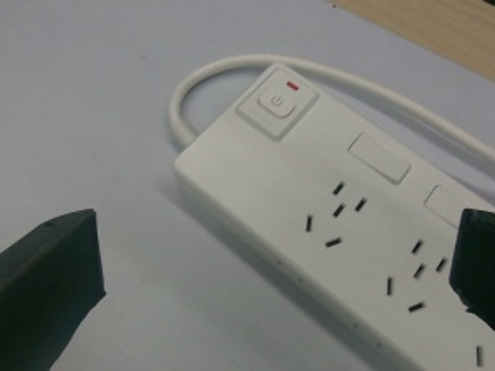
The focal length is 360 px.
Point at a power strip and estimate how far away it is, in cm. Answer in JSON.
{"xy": [340, 204], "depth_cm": 16.7}
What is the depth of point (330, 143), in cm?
17.8
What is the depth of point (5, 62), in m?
0.221
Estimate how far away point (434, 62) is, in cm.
22.8
